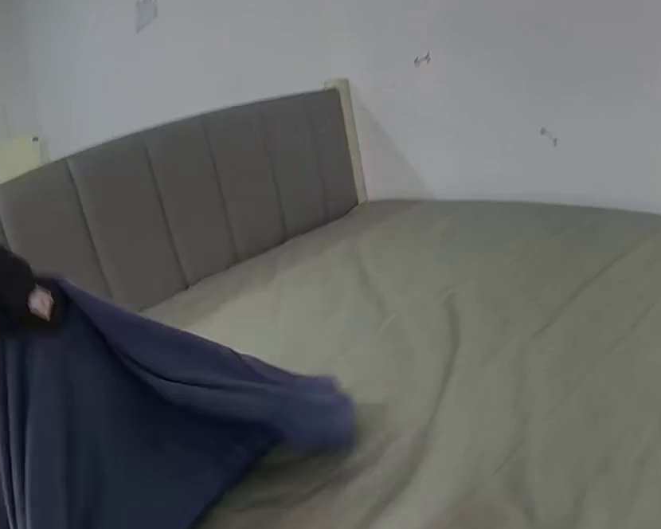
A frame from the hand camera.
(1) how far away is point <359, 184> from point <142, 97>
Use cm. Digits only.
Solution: 146.8
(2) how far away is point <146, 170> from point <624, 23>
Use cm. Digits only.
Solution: 107.6
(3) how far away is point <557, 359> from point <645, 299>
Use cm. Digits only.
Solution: 20.4
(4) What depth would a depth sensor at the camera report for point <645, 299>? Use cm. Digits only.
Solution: 51.4
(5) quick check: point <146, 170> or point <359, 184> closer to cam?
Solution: point <146, 170>
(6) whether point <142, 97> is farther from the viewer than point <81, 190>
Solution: Yep.
